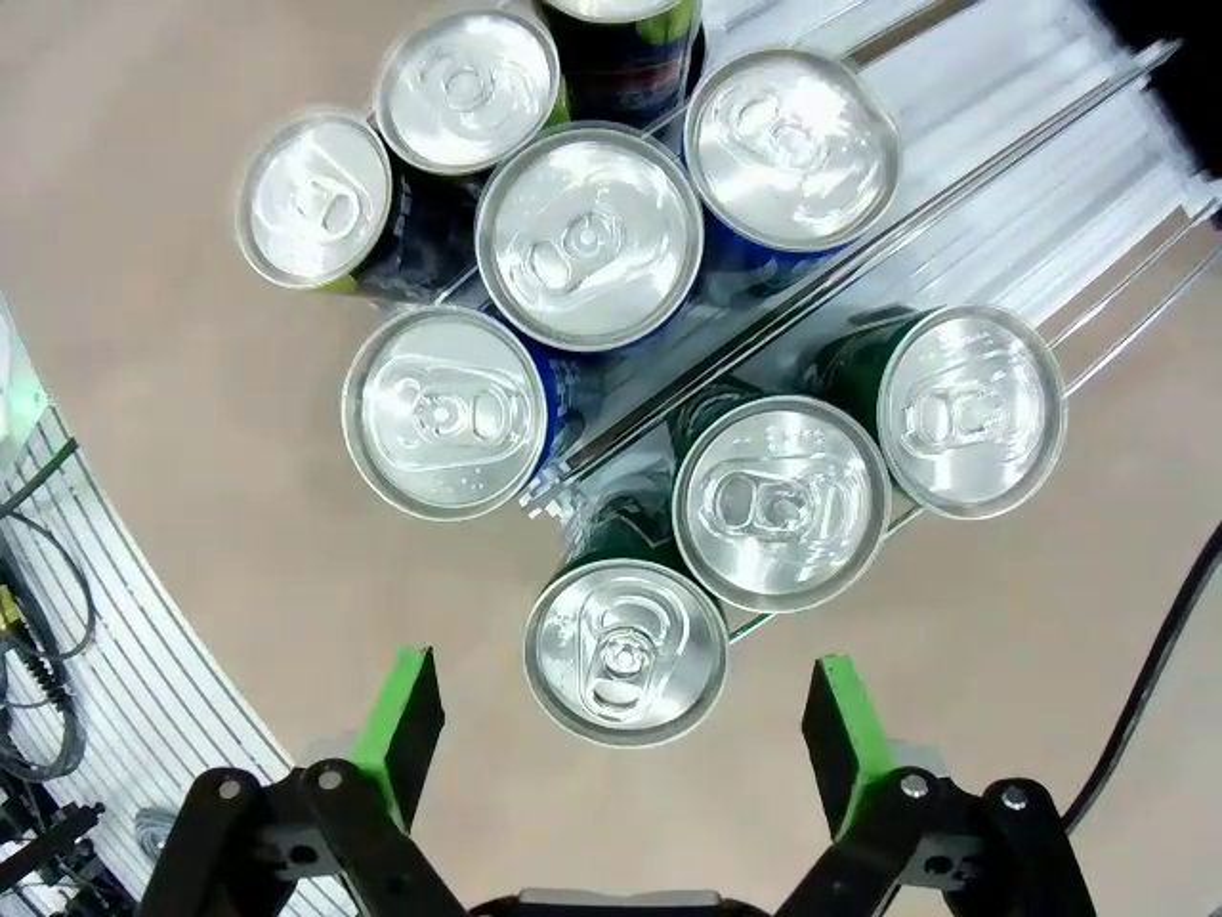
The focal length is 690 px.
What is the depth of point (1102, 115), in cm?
24.3
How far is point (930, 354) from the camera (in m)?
0.148
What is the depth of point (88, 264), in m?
0.311
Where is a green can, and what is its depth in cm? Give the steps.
Pixel: (625, 648)
Edges: (523, 658), (699, 590)
Size in the image = √((699 - 523)² + (658 - 590)²) = 189 px
True size ≈ 4.8 cm
Depth = focal length · true size / size in the image = 690 · 4.8 / 189 = 17.5 cm
